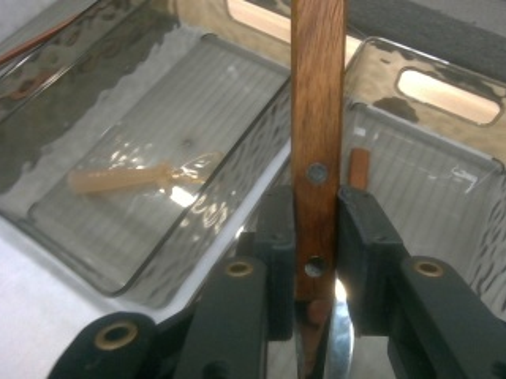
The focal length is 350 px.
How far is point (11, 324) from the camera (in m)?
0.250
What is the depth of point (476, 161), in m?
0.309
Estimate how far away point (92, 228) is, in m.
0.281
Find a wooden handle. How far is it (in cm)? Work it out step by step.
Pixel: (323, 108)
Endpoints: (293, 150), (339, 150)
Size in the image = 339 - 293 = 46 px
Physical size: about 1.1 cm
Distance = focal length * physical size / size in the image = 350 * 1.1 / 46 = 8.4 cm
